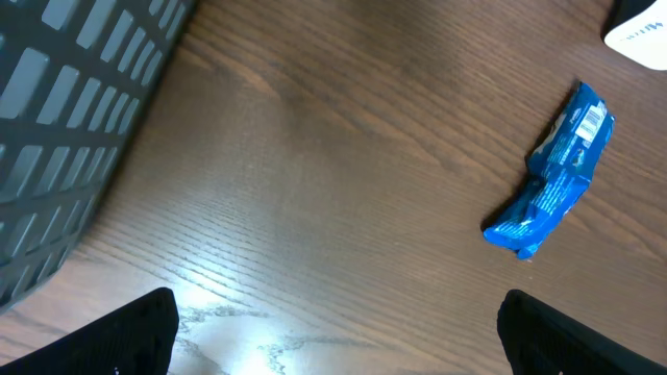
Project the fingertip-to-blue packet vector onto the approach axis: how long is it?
20.9 cm
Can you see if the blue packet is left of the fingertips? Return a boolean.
False
